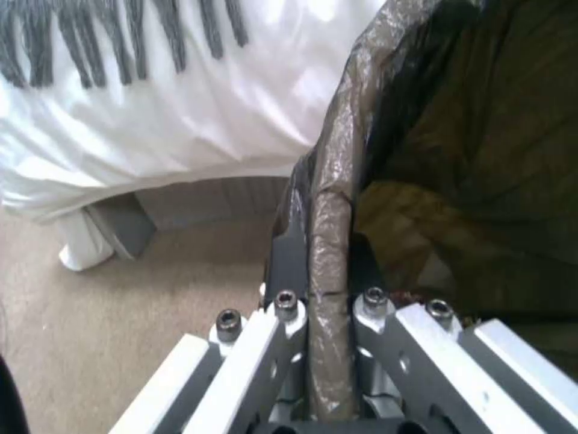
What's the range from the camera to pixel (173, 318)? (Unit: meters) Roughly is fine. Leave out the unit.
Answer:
0.66
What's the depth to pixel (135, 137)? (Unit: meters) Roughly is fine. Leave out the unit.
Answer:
0.46
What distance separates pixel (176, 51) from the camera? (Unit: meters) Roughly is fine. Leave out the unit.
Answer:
0.37
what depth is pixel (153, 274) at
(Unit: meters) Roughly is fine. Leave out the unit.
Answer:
0.74
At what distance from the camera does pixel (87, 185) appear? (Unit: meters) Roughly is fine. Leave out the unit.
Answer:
0.54
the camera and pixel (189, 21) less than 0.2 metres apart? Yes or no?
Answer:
no
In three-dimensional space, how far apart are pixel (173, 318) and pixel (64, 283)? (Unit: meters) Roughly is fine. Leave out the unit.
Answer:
0.36
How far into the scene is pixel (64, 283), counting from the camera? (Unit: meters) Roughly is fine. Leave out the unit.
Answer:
0.78
